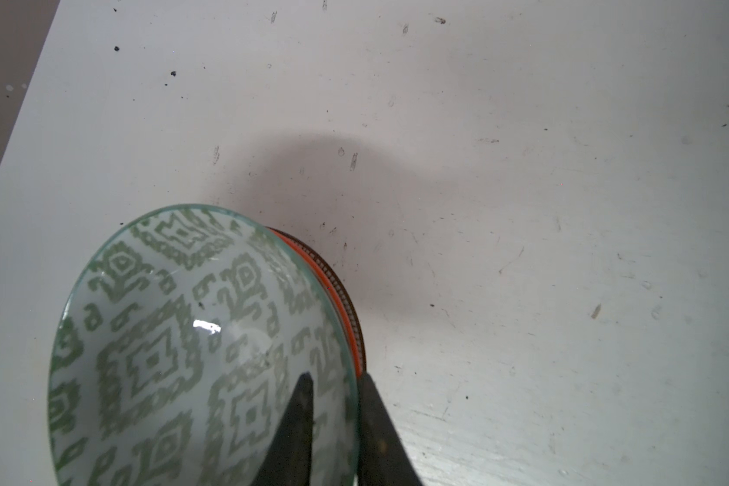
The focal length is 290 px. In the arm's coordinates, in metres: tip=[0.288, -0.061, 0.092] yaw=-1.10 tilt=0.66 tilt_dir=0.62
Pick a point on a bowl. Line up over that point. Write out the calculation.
Bowl: pixel (163, 365)
Where the gripper would land: (347, 334)
Error right in the image ≈ -0.075 m
Error up in the image ≈ -0.002 m
Image right, in the arm's axes = (cos(yaw), sin(yaw)) = (cos(-1.10), sin(-1.10)) = (0.454, -0.891)
Image up, in the arm's axes = (-sin(yaw), cos(yaw)) = (0.891, 0.454)
Move = error right × image right + error up × image up = -0.075 × (0.454, -0.891) + (-0.002) × (0.891, 0.454) = (-0.036, 0.066) m
Goal = tip + move = (0.288, -0.061) + (-0.036, 0.066) = (0.252, 0.005) m
Distance to move = √((-0.036)² + 0.066²) = 0.075 m
Lined up before the move (within 0.02 m)? 0.075 ≥ 0.02, so no
